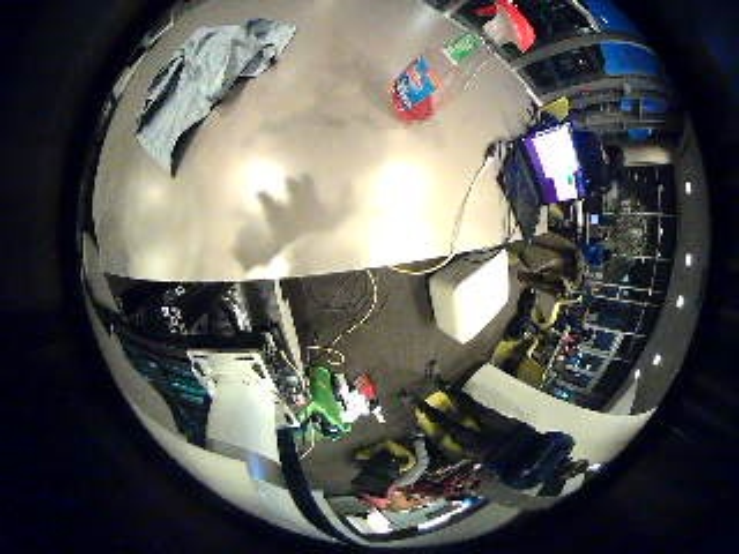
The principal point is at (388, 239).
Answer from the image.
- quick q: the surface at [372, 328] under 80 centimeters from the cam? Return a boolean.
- False
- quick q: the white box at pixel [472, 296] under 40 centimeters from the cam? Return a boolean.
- False
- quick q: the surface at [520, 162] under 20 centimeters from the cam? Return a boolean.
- False
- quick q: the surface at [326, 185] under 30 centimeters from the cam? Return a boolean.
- True
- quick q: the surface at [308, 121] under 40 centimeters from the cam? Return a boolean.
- True
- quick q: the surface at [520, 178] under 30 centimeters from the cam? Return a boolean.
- False
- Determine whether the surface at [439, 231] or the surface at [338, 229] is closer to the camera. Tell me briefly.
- It looks like the surface at [338, 229] is nearer.
